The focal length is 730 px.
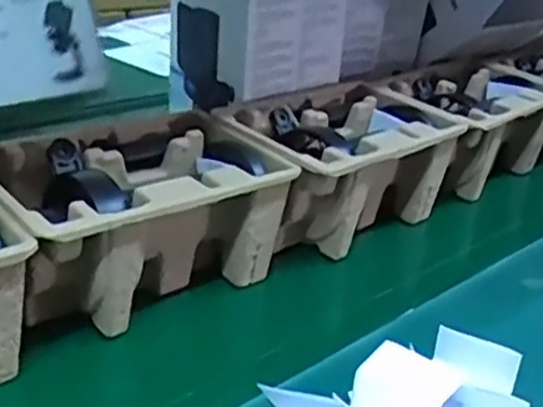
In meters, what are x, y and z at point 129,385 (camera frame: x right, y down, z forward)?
(-0.106, 0.135, 0.545)

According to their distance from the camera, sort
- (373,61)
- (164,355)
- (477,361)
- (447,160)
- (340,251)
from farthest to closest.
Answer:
1. (373,61)
2. (447,160)
3. (340,251)
4. (164,355)
5. (477,361)

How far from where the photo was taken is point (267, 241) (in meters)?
0.608

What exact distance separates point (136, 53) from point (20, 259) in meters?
0.765

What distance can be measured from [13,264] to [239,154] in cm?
22.8

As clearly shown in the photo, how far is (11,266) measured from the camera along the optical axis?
0.444 metres

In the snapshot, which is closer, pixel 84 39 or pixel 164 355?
pixel 164 355

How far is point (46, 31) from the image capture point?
2.307 ft

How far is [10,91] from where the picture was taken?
0.714 metres

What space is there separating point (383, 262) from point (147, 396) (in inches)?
10.77

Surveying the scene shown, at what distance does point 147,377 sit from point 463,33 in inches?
23.08

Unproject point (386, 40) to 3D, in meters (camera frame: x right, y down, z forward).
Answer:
(0.140, -0.198, 0.888)

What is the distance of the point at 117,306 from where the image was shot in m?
0.524

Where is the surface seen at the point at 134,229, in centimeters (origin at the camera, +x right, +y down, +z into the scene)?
(-9.3, 1.7, 49.4)

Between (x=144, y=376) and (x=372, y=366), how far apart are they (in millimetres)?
180

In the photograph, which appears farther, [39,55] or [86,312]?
[39,55]

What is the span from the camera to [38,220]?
0.461m

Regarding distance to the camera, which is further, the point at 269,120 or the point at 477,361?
the point at 269,120

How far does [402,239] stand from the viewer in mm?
738

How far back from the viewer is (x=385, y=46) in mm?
890

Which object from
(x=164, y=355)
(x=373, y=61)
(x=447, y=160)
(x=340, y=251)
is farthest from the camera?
(x=373, y=61)

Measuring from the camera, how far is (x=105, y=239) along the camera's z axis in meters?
0.486

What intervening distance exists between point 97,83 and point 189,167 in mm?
169
